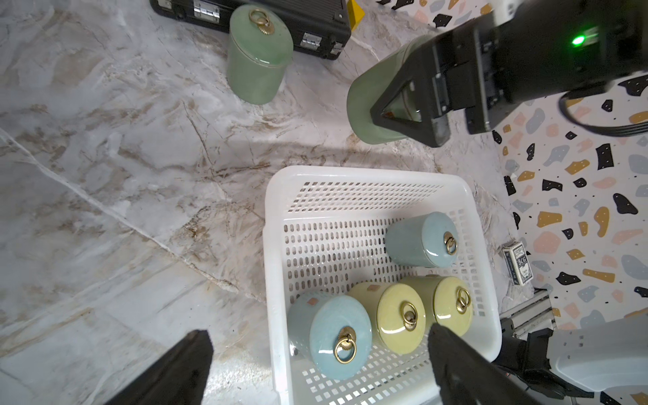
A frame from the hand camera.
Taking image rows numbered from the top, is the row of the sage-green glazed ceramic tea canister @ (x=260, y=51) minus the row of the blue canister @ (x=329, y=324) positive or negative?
negative
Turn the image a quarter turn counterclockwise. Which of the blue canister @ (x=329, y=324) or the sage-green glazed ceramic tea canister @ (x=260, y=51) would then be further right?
the blue canister
